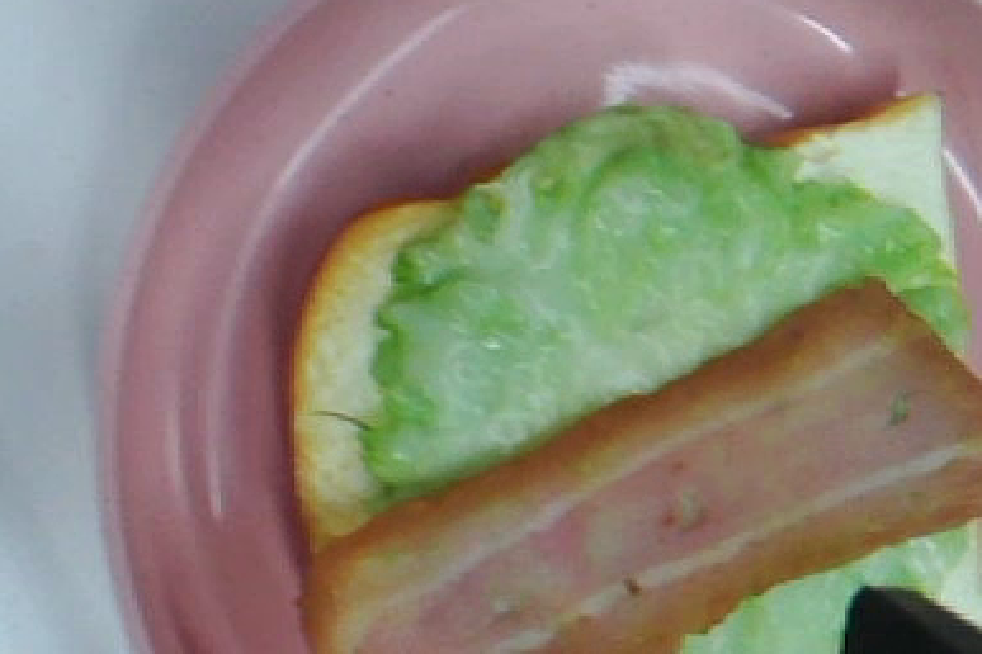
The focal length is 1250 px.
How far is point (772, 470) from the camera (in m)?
0.219
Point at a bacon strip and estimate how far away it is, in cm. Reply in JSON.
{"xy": [518, 589], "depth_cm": 21.8}
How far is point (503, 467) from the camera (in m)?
0.220
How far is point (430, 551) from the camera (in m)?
0.217
